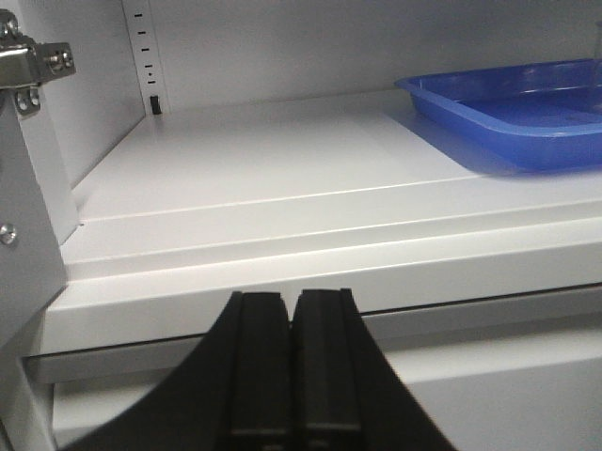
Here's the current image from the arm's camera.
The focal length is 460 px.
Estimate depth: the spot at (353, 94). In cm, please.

about 62.6cm

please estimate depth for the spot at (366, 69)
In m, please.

about 0.634m

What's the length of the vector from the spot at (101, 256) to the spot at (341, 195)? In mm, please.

about 144mm

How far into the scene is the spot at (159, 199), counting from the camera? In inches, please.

about 12.5in

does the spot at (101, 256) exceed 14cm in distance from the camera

yep

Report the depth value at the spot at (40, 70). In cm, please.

about 21.0cm

